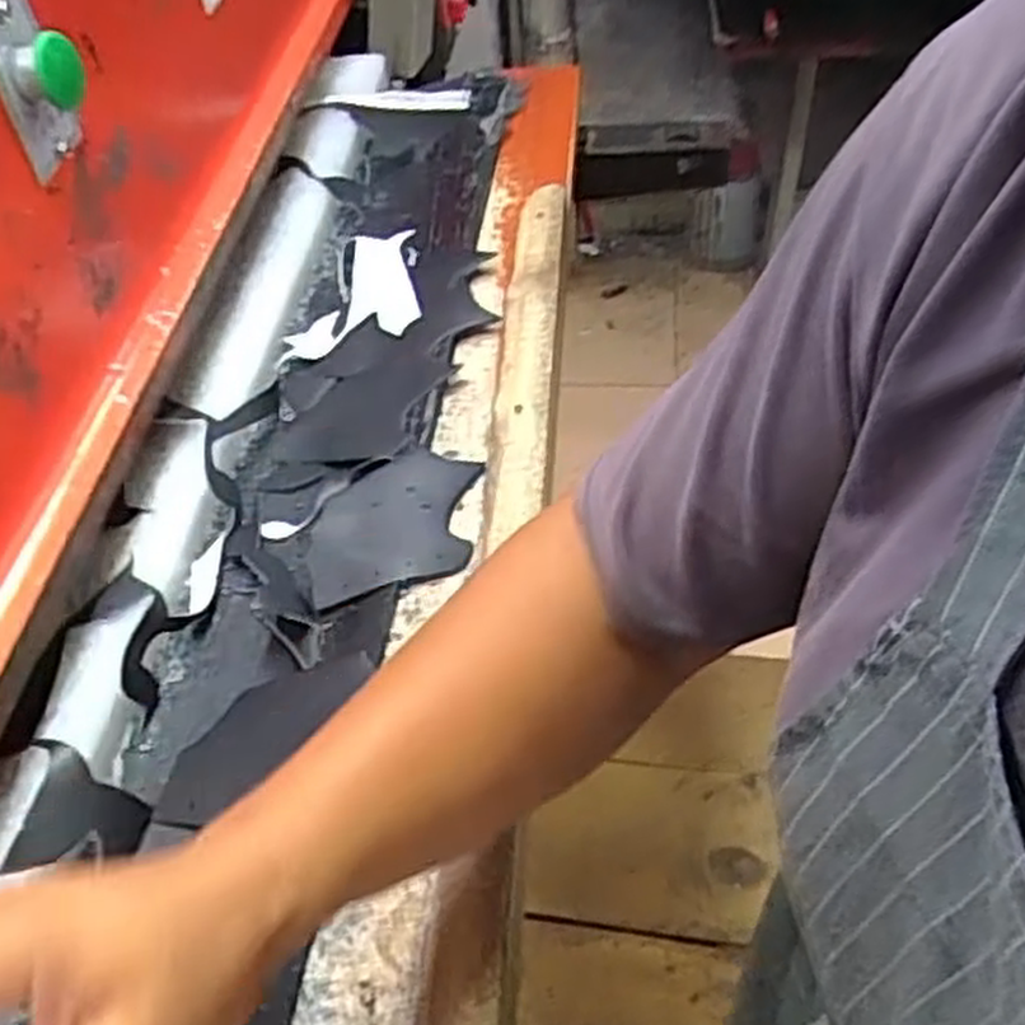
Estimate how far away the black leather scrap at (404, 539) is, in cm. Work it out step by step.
Edges: (313, 523), (479, 477)
Physical size ≈ 11.0 cm
Size in pixels = √((479 - 313)² + (523 - 477)²) = 172 px
Focal length ≈ 1010 px
Distance from the camera = focal length × physical size / size in pixels = 1010 × 11.0 / 172 = 64.6 cm
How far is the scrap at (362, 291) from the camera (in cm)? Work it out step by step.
Edges: (281, 356), (421, 315)
Physical size ≈ 11.8 cm
Size in pixels = √((421 - 281)² + (356 - 315)²) = 146 px
Distance from the camera = focal length × physical size / size in pixels = 1010 × 11.8 / 146 = 81.6 cm
